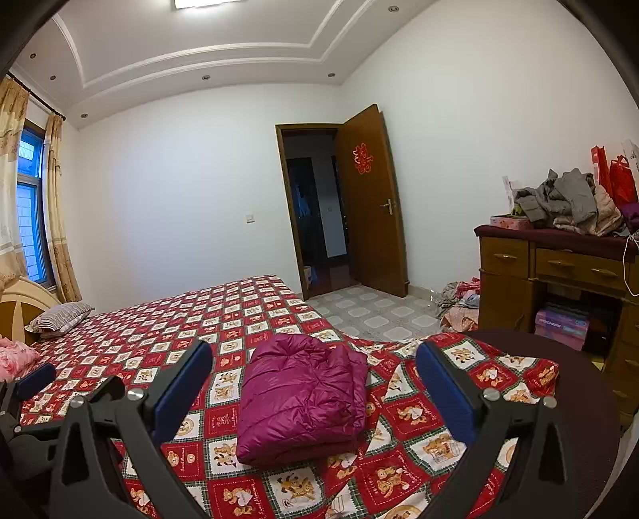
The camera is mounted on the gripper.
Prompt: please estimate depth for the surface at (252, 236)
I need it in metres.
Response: 2.33 metres, roughly.

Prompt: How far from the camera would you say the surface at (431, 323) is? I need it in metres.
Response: 1.67 metres or so.

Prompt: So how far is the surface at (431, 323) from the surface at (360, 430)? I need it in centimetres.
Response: 161 centimetres or so.

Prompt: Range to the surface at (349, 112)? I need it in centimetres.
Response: That's 238 centimetres.

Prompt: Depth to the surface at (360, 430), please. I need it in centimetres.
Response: Roughly 30 centimetres.

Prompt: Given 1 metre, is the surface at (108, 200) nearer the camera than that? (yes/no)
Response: No.

